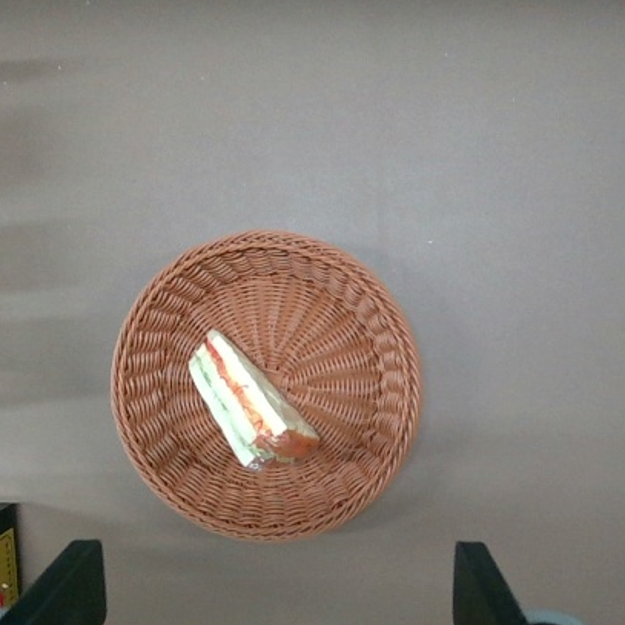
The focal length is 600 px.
sideways offset the wicker basket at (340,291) vs gripper
[a] 3 cm to the left
[b] 3 cm to the right
-> b
What vertical offset, in the gripper frame, lies between the wicker basket and the gripper's approach axis?
[a] 5 cm up
[b] 5 cm down
-> a
What is the fingertip distance to the wrapped sandwich?
[a] 35 cm
[b] 76 cm
-> a
Along the approach axis only, how far from the fingertips to the wicker basket?
[a] 43 cm
[b] 61 cm
-> a
